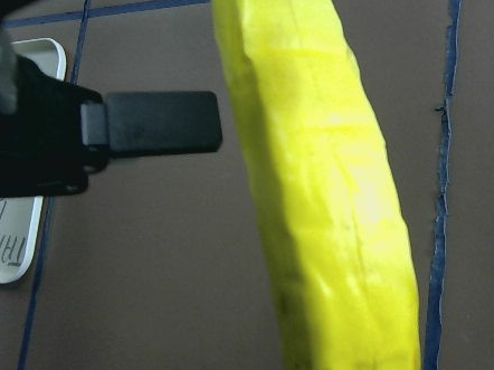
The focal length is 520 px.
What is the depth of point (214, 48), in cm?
48.1
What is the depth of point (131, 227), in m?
0.485
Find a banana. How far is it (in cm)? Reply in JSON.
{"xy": [332, 226], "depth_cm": 13.7}
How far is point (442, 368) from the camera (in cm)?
34.0
